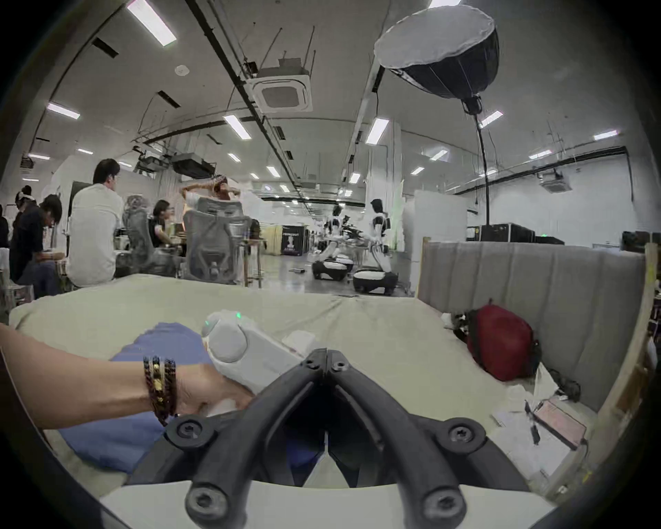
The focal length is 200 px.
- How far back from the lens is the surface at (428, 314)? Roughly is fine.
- approx. 82 cm
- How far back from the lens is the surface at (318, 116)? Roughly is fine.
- approx. 529 cm
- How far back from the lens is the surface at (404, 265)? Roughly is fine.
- approx. 340 cm
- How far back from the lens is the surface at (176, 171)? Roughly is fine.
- approx. 518 cm
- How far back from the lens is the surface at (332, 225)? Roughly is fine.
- approx. 380 cm
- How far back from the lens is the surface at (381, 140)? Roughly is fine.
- approx. 555 cm
